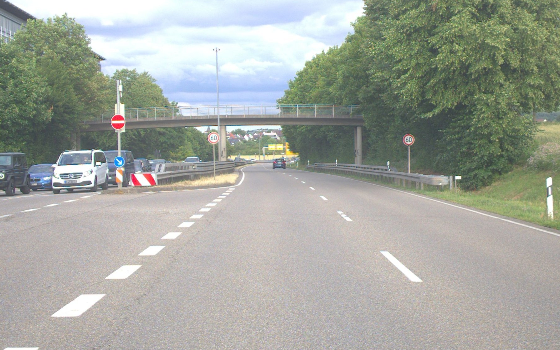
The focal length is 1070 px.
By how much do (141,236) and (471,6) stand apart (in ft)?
97.2

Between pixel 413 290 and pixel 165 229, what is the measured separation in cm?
1014

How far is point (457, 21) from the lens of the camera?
47.0 metres

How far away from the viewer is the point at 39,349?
842cm

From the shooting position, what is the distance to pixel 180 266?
14.6 metres

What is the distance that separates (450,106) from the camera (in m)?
47.2

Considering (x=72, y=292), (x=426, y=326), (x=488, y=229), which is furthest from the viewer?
(x=488, y=229)

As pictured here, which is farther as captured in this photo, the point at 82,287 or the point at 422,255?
the point at 422,255

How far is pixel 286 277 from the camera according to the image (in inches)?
524

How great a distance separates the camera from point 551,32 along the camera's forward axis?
4595 cm

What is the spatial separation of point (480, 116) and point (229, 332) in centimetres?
3967

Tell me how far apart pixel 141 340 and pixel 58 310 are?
1.93 m

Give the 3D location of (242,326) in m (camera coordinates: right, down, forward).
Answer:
(-0.33, 1.34, 9.58)

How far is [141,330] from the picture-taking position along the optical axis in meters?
9.31

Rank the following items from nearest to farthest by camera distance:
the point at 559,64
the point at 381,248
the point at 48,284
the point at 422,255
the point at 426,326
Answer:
1. the point at 426,326
2. the point at 48,284
3. the point at 422,255
4. the point at 381,248
5. the point at 559,64

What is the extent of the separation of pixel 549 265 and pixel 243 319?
662 cm

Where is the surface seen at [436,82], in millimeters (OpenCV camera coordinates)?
(7029, -4131, 48181)

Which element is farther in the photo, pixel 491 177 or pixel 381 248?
pixel 491 177

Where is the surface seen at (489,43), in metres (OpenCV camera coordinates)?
(8.98, -5.58, 45.92)

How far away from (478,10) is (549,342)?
39.2 meters

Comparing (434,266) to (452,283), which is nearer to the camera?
(452,283)

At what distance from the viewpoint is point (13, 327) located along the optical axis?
955 cm

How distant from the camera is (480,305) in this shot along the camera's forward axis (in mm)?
10965
